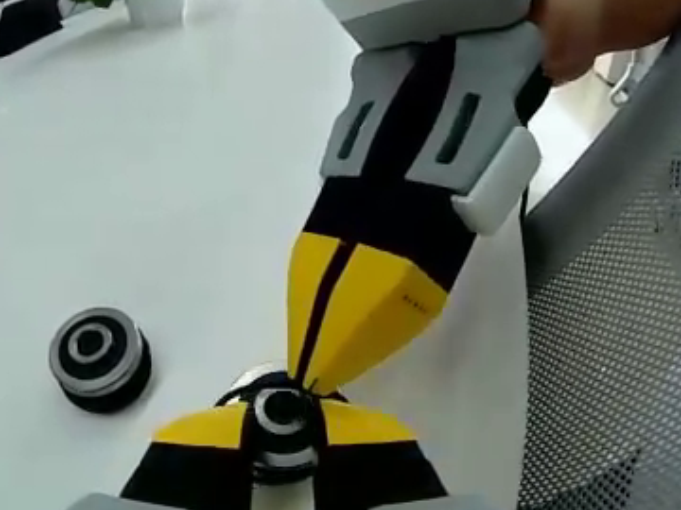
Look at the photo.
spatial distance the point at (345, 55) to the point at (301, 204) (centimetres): 31.0
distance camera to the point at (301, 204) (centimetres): 23.2
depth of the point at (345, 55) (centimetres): 45.2
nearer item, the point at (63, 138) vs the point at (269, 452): point at (269, 452)
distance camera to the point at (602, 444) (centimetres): 12.8
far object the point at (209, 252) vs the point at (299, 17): point at (299, 17)
